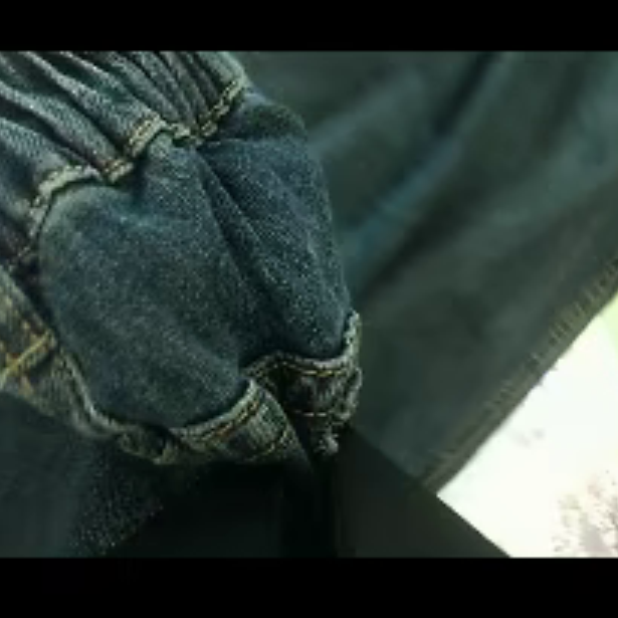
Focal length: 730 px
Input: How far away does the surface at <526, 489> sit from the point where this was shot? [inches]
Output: approximately 15.3 in
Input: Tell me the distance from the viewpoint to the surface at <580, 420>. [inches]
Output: approximately 16.3 in
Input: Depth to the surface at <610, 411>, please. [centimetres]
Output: approximately 42.5 cm
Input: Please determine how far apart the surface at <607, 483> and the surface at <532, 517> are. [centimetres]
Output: approximately 5.8 cm
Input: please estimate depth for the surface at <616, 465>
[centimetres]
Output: approximately 41.9 cm
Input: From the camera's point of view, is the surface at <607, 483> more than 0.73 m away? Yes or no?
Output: no
